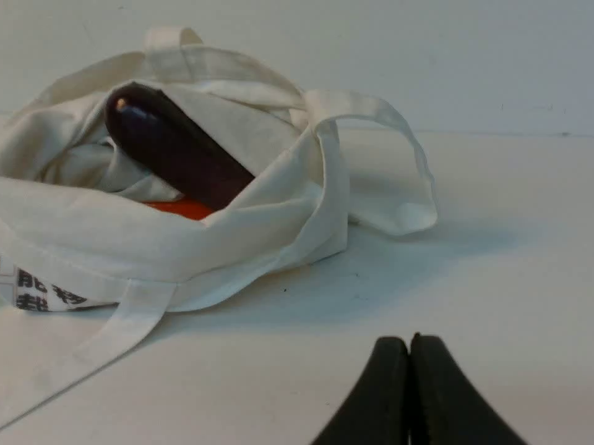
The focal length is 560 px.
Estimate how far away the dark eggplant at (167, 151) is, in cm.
40.2
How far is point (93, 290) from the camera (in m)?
0.337
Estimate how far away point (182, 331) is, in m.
0.348
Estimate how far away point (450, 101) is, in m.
0.636
